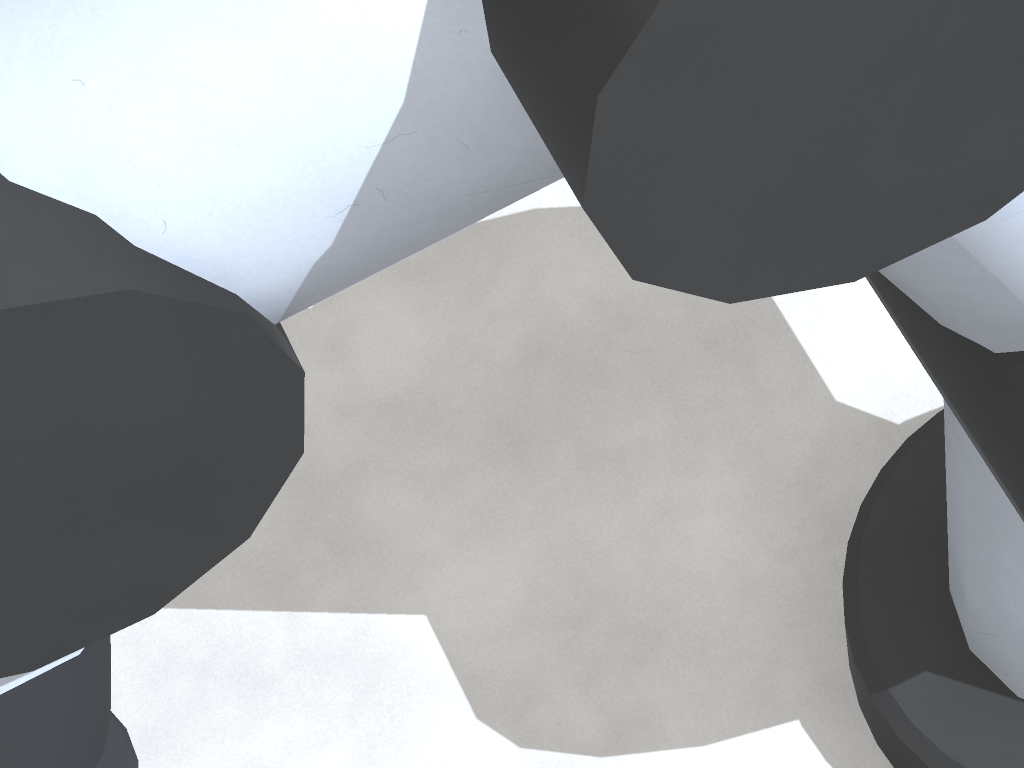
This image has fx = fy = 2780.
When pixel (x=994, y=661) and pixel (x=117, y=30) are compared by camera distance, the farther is pixel (x=994, y=661).
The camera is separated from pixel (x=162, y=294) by 40.1 cm.
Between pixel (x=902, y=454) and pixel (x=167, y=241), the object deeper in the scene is pixel (x=902, y=454).
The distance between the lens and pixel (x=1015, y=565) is 61.9 cm.
